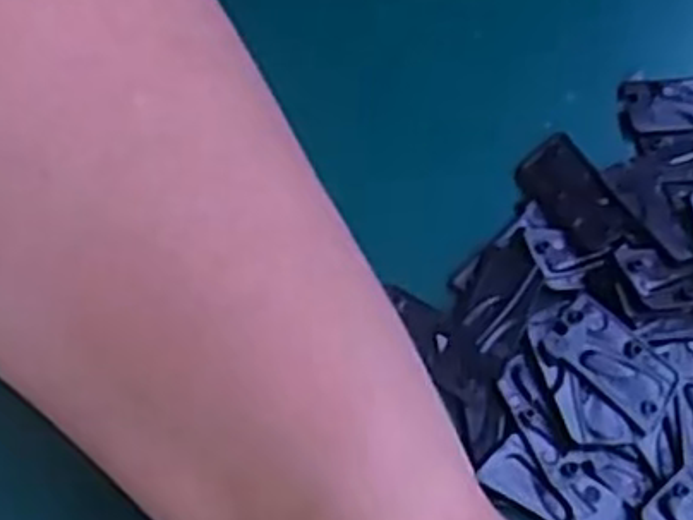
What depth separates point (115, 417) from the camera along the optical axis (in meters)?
0.228

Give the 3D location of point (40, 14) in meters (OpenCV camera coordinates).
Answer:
(-0.064, -0.051, 0.232)

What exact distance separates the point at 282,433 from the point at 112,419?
44 mm

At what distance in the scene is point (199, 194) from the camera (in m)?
0.224

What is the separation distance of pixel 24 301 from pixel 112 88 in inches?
1.89

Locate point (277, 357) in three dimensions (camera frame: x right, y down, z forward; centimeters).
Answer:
(-1.3, 1.9, 21.1)

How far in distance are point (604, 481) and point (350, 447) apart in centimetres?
9.7

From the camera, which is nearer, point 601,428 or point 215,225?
point 215,225

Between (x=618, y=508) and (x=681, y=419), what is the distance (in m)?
0.027

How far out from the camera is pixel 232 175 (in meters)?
0.227

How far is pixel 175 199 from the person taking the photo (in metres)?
0.223

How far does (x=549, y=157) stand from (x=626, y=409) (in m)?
0.071

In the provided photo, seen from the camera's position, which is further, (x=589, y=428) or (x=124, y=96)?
(x=589, y=428)

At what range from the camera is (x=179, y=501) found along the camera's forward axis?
9.03 inches

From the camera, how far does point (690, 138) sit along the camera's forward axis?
0.312 metres

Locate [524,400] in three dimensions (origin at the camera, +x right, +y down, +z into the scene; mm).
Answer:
(44, 35, 279)

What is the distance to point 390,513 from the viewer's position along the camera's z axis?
0.650 feet

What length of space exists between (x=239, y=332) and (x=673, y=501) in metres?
0.123

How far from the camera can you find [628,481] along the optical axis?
0.909 ft

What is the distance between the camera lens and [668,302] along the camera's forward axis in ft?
0.933

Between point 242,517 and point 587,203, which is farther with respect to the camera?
point 587,203
